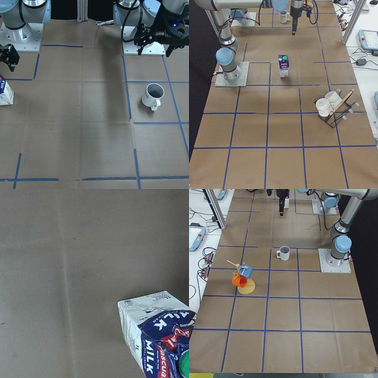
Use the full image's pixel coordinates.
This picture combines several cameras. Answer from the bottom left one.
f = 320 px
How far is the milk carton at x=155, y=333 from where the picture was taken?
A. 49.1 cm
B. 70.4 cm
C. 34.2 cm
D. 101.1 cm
C.

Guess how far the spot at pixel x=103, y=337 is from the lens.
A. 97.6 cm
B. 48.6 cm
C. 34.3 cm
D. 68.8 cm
B.

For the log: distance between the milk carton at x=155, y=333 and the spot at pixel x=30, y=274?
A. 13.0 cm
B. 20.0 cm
B.

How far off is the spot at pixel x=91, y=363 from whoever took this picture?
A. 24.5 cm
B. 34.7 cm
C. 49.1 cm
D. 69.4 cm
C.

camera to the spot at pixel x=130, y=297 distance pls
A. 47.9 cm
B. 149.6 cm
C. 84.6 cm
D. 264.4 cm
A.

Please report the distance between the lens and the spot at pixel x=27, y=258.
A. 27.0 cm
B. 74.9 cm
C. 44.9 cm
C.

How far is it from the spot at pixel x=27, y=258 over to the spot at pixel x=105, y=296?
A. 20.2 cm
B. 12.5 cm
B.

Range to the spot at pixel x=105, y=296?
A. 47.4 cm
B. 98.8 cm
A.

